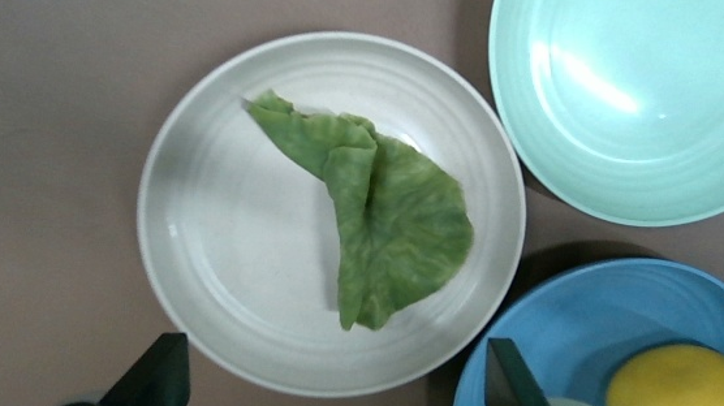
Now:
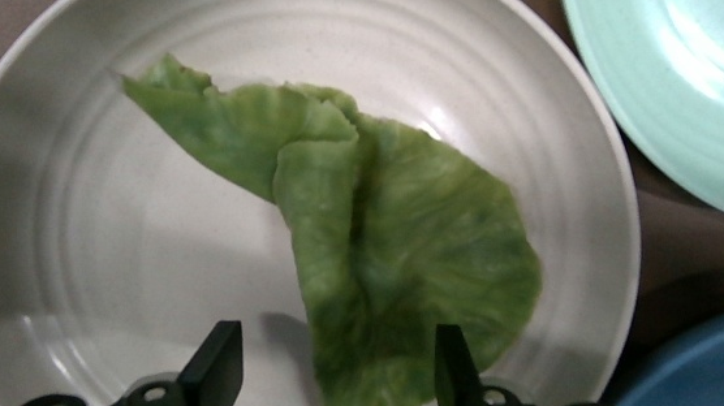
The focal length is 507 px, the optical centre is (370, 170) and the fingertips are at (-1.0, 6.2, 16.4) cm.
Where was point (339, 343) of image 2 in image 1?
[355, 261]
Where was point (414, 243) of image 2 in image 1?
[401, 210]
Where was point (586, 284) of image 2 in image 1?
[496, 242]
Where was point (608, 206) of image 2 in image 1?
[510, 198]
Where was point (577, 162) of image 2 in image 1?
[496, 171]
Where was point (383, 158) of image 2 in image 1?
[388, 159]
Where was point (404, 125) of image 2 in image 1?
[401, 142]
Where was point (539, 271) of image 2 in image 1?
[472, 233]
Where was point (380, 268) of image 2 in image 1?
[381, 222]
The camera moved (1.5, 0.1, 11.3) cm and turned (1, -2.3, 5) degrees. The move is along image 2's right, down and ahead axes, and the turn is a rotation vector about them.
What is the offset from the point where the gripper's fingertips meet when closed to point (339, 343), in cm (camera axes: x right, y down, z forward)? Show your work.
Match in image 1: (355, 261)
Lens distortion: small
Corrected for the turn = (355, 261) rotated by (-1, 2.3, -5) degrees = (384, 270)
Disparity in y = 270 - 343 = -73 px
Pixels from centre = 270 - 170 = 100 px
Depth = (focal length * move down - pixels from centre * move ahead) / disparity = (507 * 0.1 - 100 * 11.3) / (-73) = (50.7 - 1130) / (-73) = -1079.3 / (-73) = 14.8 cm
Right of the camera = (x - centre x) * depth / focal length = (339 - 370) * 14.8 / 507 = -0.9 cm
Down from the camera = (y - centre y) * depth / focal length = (343 - 170) * 14.8 / 507 = 5.1 cm
Offset = (right, down, depth) - fingertips = (-0.9, 5.1, 14.8) - (-1.0, 6.2, 16.4) = (0.1, -1.1, -1.6) cm
If I closed now, would that point be between the fingertips? maybe
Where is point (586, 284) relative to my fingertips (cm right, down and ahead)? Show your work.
Match in image 1: (496, 242)
Lens distortion: small
Corrected for the turn = (496, 242) rotated by (-1, 2.3, -5) degrees = (524, 240)
Disparity in x = 524 - 586 = -62 px
Pixels from centre = 524 - 370 = 154 px
Depth = (focal length * move right - pixels from centre * move ahead) / disparity = (507 * 1.5 - 154 * 11.3) / (-62) = (760.5 - 1740.2) / (-62) = -979.7 / (-62) = 15.8 cm
Right of the camera = (x - centre x) * depth / focal length = (586 - 370) * 15.8 / 507 = 6.7 cm
Down from the camera = (y - centre y) * depth / focal length = (284 - 170) * 15.8 / 507 = 3.6 cm
Offset = (right, down, depth) - fingertips = (6.7, 3.6, 15.8) - (-1.0, 6.2, 16.4) = (7.7, -2.6, -0.6) cm
If I closed now, would that point be between the fingertips? no
